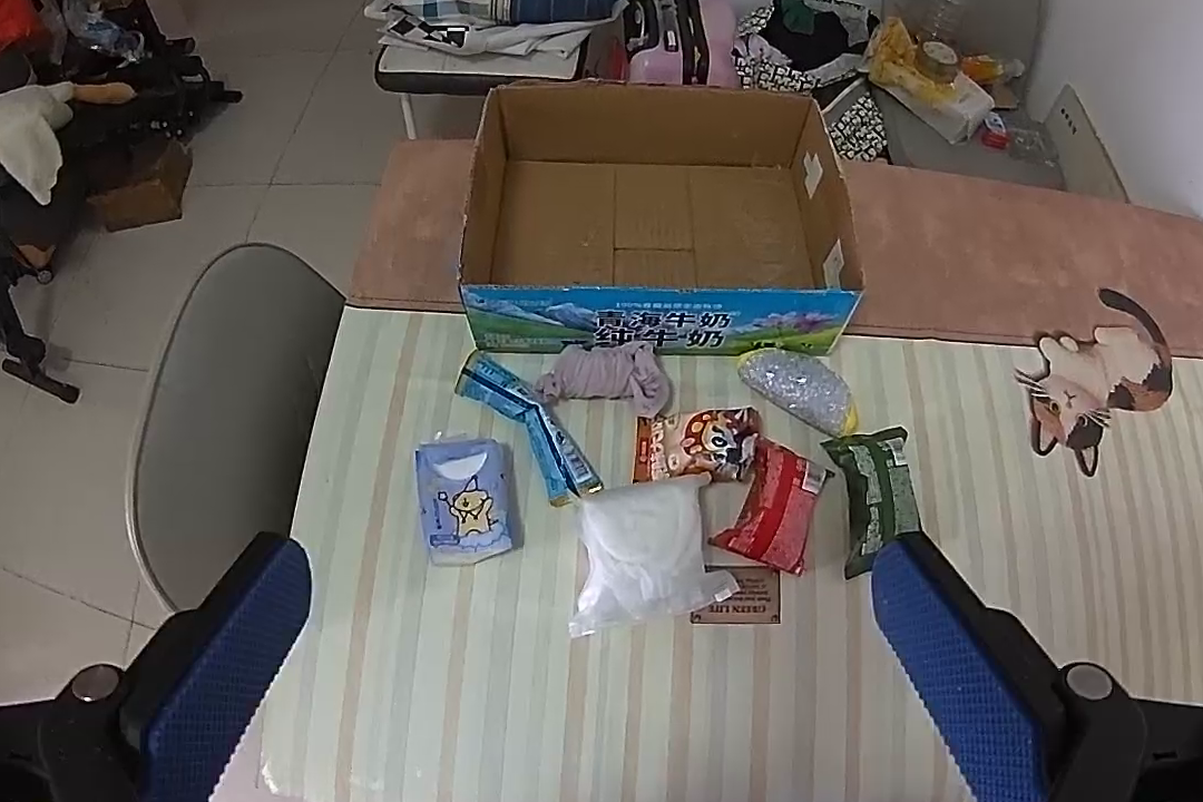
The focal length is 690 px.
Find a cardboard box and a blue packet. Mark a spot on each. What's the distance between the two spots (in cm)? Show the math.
Cardboard box: pixel (686, 218), depth ≈ 67.6 cm
Blue packet: pixel (463, 475), depth ≈ 51.9 cm
Offset in the image plane ≈ 29.8 cm
Depth offset = 67.6 - 51.9 = 15.7 cm
Total distance = sqrt(offset in the image plane^2 + depth offset^2) = sqrt(29.8^2 + 15.7^2) = 33.7 cm
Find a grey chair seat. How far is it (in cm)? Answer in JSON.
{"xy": [235, 389], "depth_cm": 51.2}
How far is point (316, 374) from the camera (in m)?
0.616
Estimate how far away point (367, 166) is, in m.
1.670
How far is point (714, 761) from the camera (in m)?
0.426
